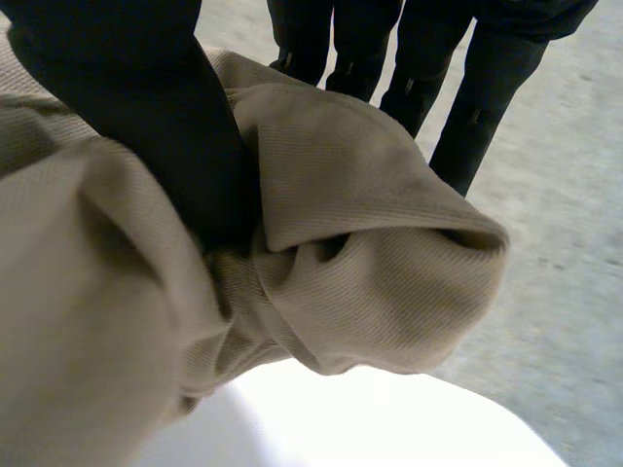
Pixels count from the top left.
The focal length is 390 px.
Pixel (560, 45) is at a depth of 521mm.
Along the camera's viewing axis, pixel (497, 143) is 531mm out.
Between pixel (497, 143) and pixel (560, 45), the distance is 156mm.
